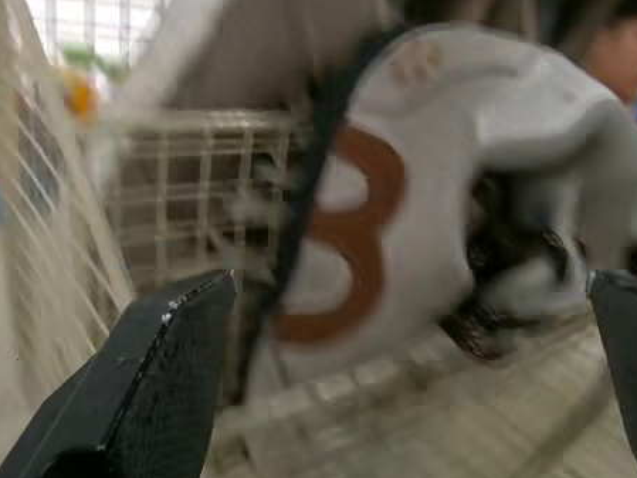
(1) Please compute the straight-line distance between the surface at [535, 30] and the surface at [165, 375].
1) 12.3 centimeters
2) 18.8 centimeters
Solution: 2)
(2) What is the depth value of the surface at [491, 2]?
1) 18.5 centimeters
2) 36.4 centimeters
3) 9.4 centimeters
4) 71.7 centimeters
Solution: 1)
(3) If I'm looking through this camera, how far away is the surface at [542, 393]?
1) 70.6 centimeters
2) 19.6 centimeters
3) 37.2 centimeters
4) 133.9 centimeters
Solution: 3)
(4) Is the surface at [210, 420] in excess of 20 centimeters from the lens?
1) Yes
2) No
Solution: 2)
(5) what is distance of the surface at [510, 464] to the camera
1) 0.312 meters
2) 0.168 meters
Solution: 1)
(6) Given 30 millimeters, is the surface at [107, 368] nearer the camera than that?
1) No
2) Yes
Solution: 1)
